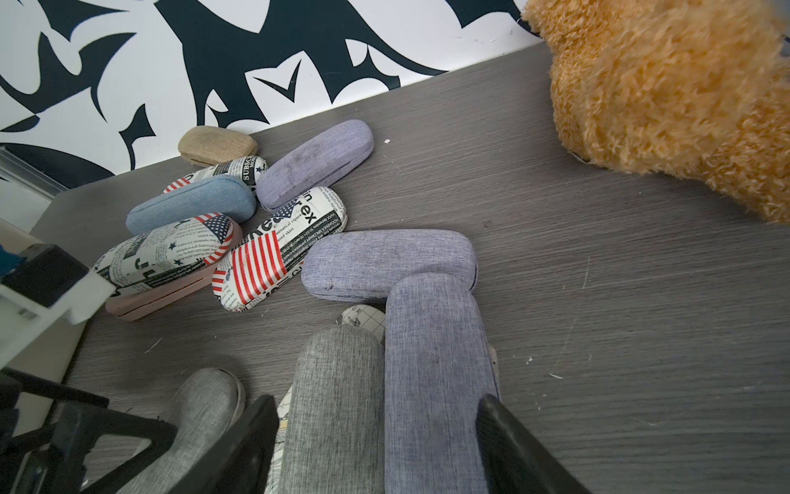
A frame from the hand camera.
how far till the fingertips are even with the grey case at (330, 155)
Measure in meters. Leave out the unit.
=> 0.273
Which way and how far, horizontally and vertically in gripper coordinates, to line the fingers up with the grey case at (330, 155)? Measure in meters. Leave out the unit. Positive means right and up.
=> (-0.061, 0.035)
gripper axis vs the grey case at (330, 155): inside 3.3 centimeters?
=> no
